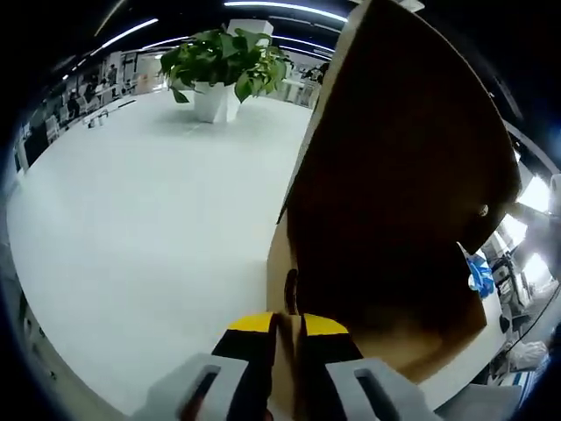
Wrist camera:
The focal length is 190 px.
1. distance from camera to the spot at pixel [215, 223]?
22 cm.
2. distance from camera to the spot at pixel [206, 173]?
28 cm.
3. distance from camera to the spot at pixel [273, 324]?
10 cm.
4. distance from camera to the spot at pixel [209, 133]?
39 cm.
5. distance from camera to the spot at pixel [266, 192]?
29 cm.
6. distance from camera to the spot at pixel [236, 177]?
30 cm.
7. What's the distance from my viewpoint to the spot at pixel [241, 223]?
24 cm.
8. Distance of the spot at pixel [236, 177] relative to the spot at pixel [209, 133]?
20 cm.
